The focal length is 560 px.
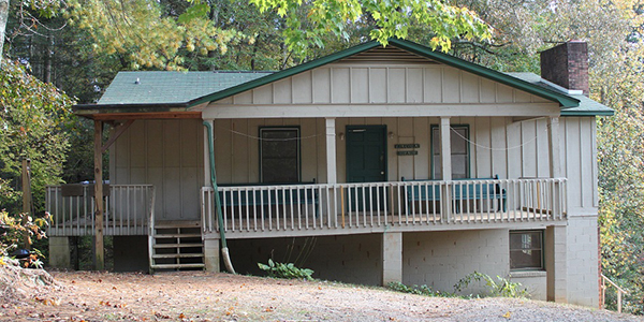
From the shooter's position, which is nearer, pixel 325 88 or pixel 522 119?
pixel 325 88

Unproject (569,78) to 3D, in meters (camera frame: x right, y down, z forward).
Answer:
(6.57, -2.18, 14.76)

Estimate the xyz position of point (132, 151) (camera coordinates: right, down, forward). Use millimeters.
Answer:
(-4509, -217, 13234)

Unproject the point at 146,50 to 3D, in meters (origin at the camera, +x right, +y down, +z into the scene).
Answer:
(-3.97, -2.49, 12.59)

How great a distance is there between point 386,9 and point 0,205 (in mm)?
15383

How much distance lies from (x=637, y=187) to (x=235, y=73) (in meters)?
16.2

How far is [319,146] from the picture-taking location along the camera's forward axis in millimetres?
13703

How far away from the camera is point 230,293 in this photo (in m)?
8.62

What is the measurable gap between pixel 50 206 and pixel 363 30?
1628cm

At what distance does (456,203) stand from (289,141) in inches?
172

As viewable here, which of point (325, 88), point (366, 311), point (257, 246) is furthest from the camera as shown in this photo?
point (257, 246)

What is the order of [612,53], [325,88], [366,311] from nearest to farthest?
[366,311], [325,88], [612,53]

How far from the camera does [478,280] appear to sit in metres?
12.8

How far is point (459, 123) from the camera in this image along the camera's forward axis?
14039 mm

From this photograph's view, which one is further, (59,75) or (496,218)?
(59,75)

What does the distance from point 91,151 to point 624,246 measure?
69.3ft

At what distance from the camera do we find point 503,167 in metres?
14.1

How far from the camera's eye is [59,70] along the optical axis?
82.2 ft

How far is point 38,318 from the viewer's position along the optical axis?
591cm

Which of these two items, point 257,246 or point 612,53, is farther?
point 612,53

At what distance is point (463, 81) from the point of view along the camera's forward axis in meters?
11.9

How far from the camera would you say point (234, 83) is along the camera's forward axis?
14.4 metres

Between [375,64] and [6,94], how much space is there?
24.2 ft
